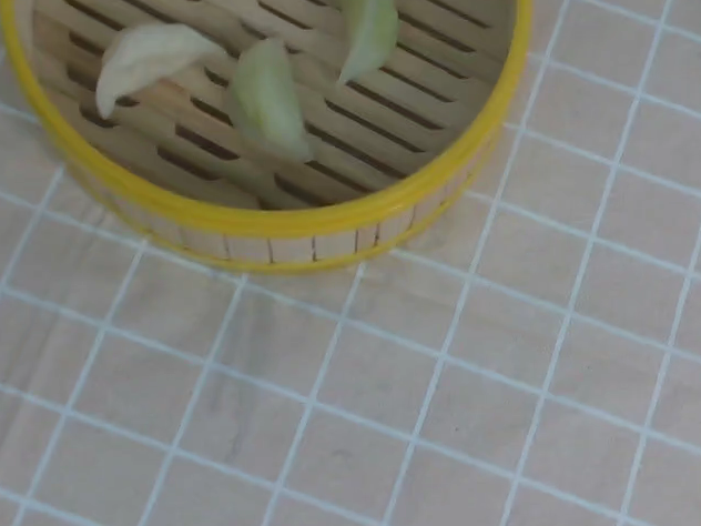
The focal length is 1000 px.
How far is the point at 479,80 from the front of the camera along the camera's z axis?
0.430 meters

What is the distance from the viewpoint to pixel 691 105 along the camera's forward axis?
0.492m

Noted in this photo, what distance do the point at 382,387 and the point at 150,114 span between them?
16.0 cm

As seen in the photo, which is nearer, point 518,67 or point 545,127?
point 518,67

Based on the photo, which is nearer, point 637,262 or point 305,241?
point 305,241

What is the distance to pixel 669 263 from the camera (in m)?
0.468

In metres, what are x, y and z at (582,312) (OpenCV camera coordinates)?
(0.107, 0.023, 0.461)

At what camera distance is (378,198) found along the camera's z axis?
403 mm

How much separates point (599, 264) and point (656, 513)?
115 mm

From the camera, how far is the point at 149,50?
0.453 meters

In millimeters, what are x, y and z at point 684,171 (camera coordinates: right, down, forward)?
(161, -44, 482)

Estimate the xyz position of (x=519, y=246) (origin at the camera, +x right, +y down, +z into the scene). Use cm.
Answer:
(7.9, -0.8, 47.0)

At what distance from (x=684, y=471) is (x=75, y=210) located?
0.300 m

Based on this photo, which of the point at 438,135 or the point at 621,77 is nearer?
the point at 438,135

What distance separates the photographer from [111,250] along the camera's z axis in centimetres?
46.6

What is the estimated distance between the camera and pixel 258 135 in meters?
0.439

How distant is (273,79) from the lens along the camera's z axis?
0.437 m

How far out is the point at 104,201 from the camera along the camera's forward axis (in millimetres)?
449

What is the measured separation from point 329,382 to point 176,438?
7.1cm

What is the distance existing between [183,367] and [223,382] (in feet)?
0.063

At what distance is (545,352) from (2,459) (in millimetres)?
243
